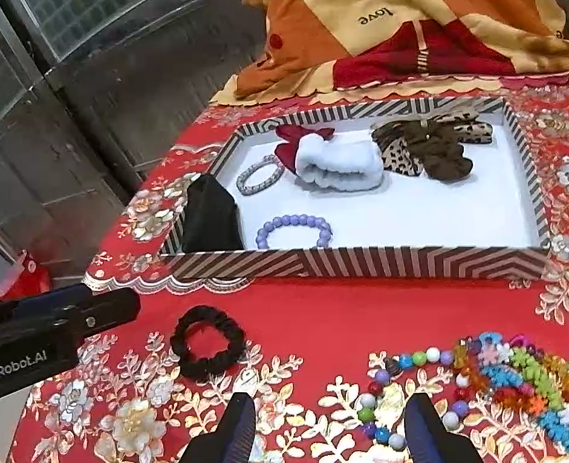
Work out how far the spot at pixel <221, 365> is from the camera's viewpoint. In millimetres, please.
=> 264 millimetres
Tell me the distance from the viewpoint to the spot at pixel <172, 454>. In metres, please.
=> 0.231 metres
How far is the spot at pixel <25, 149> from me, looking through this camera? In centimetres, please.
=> 130.9 centimetres
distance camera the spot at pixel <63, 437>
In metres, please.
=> 0.280 metres
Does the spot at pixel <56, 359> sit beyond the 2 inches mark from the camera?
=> yes
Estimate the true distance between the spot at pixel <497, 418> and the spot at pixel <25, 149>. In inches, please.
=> 69.3 inches
